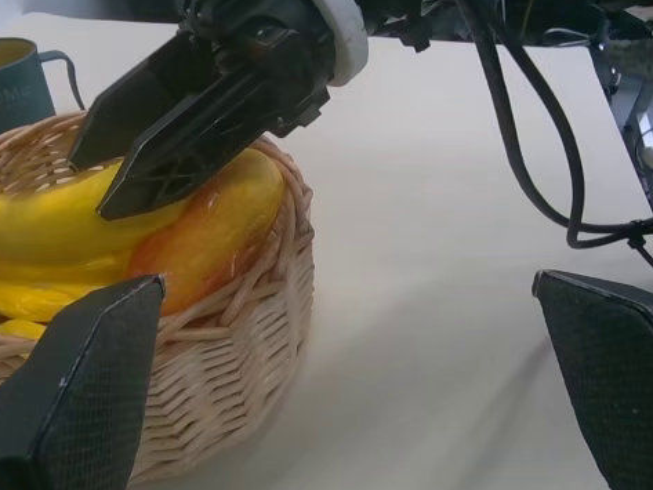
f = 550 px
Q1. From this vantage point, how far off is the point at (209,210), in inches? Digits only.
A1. 8.4

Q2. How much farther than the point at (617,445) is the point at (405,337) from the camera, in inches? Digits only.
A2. 8.7

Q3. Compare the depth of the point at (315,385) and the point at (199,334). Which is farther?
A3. point at (315,385)

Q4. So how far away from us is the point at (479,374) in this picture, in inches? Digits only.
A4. 11.3

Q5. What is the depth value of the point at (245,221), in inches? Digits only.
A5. 8.6

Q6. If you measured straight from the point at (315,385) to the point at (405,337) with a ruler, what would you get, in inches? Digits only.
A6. 2.3

